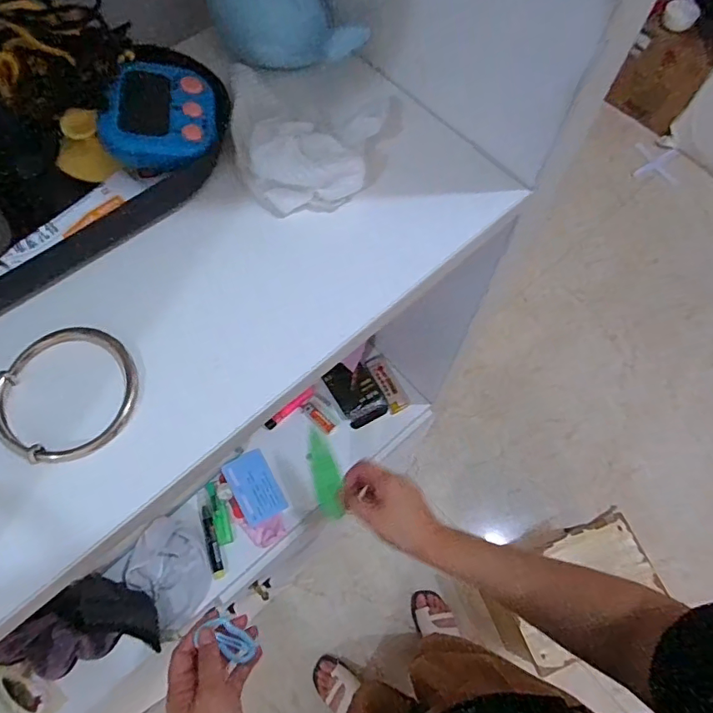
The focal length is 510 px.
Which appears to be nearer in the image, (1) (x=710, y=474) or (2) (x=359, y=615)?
(2) (x=359, y=615)

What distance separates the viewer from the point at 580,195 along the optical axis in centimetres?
175.4

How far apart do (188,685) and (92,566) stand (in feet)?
0.789

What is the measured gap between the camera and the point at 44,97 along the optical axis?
269mm

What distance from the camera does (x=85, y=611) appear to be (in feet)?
1.818

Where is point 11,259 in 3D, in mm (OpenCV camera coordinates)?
(-174, -48, 249)

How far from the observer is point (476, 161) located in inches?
11.87

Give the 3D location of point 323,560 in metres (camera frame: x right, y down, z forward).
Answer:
(-0.087, 0.544, 1.328)

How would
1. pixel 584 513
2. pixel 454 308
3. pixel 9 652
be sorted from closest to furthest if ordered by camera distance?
pixel 9 652
pixel 584 513
pixel 454 308

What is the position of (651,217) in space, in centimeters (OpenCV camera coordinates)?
(104.1, -49.0, 184.2)

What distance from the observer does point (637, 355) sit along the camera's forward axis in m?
1.622

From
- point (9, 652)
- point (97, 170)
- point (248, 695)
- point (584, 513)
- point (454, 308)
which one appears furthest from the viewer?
point (454, 308)

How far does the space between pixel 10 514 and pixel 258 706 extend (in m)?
1.256

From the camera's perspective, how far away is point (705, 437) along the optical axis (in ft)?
4.916

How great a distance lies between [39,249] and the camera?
10.15 inches

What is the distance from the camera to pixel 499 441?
1.474 meters

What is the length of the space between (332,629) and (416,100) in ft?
4.287

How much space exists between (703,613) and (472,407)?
44.16 inches

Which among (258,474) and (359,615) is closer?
(258,474)

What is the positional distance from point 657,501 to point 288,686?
1.111 m

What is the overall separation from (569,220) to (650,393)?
2.016 ft

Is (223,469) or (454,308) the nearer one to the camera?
(223,469)

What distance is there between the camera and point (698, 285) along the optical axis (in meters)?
1.713
